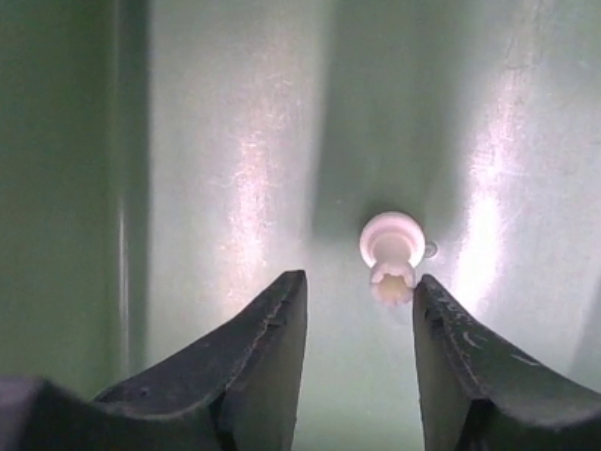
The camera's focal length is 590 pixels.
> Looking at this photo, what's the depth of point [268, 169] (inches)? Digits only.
6.3
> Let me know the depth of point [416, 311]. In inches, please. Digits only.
5.8
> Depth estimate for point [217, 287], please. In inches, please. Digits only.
7.0
